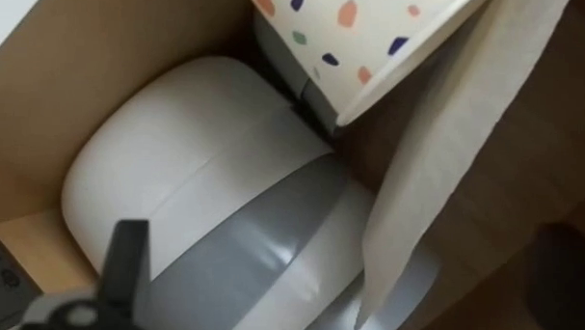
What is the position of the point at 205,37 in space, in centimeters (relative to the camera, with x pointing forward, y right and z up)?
(44.6, -5.5, 8.1)

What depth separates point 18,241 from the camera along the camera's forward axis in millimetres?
430

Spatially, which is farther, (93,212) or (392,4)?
(93,212)

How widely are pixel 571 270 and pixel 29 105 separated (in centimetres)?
26.2

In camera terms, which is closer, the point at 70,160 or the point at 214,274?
the point at 214,274

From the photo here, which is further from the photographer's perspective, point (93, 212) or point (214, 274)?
point (93, 212)

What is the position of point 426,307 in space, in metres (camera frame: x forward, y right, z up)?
(0.569, 0.103, -0.111)

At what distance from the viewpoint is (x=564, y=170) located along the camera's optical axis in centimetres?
53.9

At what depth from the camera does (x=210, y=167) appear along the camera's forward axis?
0.403m

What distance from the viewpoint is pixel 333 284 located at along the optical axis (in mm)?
399

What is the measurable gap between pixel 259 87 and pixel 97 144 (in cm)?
10.9

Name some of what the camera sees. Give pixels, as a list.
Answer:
- thin plate [479, 86]

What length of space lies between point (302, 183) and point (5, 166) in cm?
16.8

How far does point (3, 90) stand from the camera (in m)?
0.299

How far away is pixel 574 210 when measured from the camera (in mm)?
528

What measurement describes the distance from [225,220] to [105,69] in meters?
0.106

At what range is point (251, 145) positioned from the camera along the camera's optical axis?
1.358 feet

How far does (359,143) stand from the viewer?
1.874 feet
